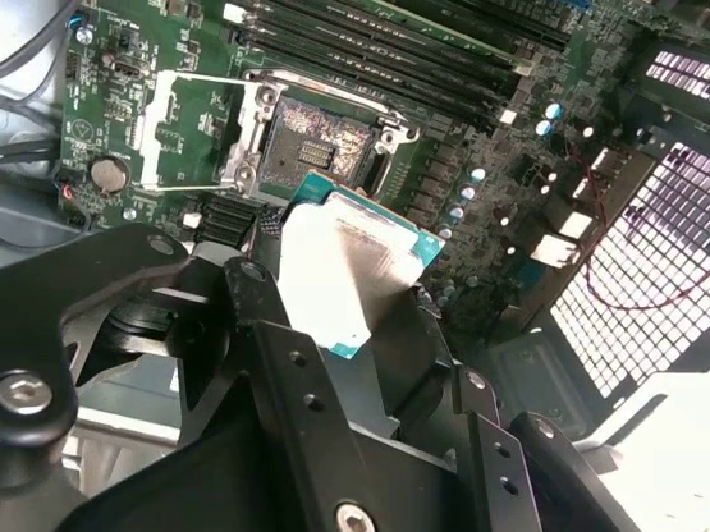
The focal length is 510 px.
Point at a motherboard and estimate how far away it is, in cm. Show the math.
Location: (466, 114)
Edges: (62, 168), (619, 168)
Size in the image = 619 - 62 = 557 px
Physical size ≈ 32.2 cm
Distance from the camera = focal length × physical size / size in the image = 510 × 32.2 / 557 = 29.5 cm
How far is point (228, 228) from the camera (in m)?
0.321
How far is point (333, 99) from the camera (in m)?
0.276
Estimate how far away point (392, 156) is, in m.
0.290
